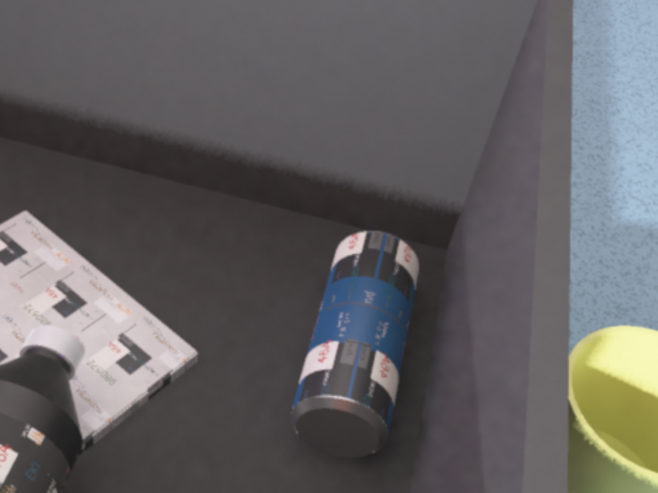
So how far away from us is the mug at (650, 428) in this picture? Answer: Approximately 19.4 inches.
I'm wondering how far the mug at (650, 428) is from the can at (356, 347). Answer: Just about 6.9 inches.
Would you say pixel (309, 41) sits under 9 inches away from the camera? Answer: no
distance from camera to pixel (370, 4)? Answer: Roughly 19.1 inches.
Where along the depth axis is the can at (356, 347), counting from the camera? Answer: Depth: 18.4 inches.
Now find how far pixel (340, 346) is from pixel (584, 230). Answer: I get 10.3 inches.
